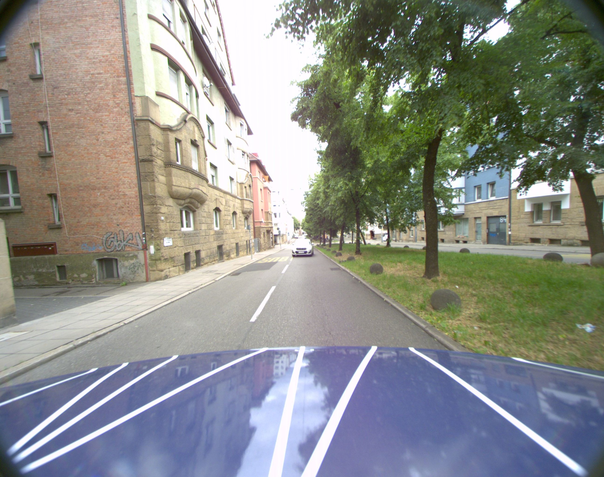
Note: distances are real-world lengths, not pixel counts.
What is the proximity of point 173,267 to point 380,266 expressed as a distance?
32.3 ft

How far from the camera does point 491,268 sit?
729 cm

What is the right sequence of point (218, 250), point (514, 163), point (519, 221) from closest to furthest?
point (514, 163) → point (218, 250) → point (519, 221)

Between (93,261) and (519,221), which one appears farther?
(519,221)

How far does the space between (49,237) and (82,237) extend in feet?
4.89

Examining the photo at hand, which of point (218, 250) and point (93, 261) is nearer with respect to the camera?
point (93, 261)

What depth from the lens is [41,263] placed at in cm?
937

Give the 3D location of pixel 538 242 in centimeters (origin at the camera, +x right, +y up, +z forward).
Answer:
(1896, -11, 1706)

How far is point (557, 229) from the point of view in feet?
50.8

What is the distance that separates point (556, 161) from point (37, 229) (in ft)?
67.4

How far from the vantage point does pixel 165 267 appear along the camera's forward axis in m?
9.68

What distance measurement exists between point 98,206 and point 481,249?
84.0 feet

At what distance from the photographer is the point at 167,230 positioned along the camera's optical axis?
9972 mm

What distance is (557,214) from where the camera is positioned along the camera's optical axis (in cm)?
1601

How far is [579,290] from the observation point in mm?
3938

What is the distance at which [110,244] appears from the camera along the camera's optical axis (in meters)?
9.40

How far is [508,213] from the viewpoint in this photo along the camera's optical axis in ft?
62.8

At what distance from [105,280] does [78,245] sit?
1.90 metres

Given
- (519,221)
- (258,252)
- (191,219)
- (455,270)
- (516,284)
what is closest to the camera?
(516,284)

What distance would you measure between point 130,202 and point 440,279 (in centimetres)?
1232

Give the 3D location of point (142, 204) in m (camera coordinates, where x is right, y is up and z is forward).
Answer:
(-6.96, 1.56, 9.18)

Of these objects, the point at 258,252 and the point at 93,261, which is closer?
the point at 93,261

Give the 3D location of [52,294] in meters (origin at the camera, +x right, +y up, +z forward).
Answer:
(-10.26, -2.21, 8.67)
